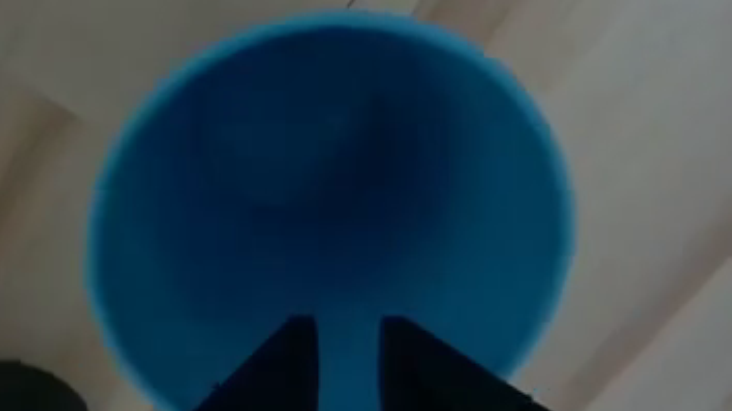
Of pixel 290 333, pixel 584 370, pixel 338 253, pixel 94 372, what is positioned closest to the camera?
pixel 290 333

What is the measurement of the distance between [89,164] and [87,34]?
0.039m

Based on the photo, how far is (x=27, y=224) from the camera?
0.657 feet

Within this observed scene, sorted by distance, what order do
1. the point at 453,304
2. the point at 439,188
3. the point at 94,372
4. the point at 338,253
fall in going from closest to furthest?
1. the point at 453,304
2. the point at 439,188
3. the point at 338,253
4. the point at 94,372

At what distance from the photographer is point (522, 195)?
125 millimetres

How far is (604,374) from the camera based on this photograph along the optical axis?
0.264m

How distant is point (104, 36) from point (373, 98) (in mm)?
79

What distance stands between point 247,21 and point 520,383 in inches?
6.50

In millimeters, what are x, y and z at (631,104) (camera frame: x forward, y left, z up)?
(229, -85, 33)

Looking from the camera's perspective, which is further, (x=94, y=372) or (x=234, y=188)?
(x=94, y=372)

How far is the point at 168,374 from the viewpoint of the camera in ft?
0.353

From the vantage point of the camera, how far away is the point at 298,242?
0.625 feet

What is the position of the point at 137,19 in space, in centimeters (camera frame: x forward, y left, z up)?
(18.9, 6.6, 5.4)

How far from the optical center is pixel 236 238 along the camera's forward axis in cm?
18.2

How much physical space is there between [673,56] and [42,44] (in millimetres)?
194

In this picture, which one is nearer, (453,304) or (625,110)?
(453,304)

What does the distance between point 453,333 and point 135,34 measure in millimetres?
126

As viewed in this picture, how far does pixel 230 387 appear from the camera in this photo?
7.6 centimetres

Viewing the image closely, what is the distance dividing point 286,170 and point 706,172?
0.146 m

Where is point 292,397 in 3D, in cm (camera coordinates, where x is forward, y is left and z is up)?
(7.5, 0.8, -2.2)

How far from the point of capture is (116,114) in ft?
0.642

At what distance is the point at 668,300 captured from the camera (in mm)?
258

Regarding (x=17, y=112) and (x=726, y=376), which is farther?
(x=726, y=376)
